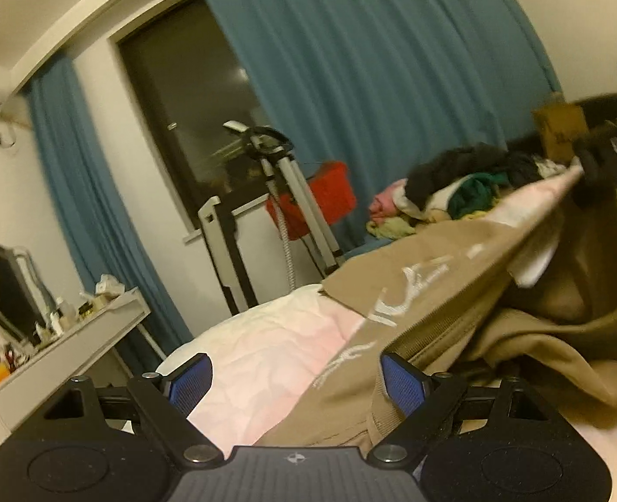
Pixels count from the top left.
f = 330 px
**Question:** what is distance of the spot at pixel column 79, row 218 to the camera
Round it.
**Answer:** About 1.5 meters.

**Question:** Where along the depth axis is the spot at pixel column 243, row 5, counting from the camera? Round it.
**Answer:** About 1.3 meters.

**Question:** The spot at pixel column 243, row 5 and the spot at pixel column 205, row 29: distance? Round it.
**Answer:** About 0.3 meters.

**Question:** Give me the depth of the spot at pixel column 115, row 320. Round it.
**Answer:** About 1.3 meters.

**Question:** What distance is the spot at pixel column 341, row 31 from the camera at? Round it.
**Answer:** About 1.4 meters.

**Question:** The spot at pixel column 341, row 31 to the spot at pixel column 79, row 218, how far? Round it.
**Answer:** About 1.7 meters.

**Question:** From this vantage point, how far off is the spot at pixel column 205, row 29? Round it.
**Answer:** About 1.5 meters.

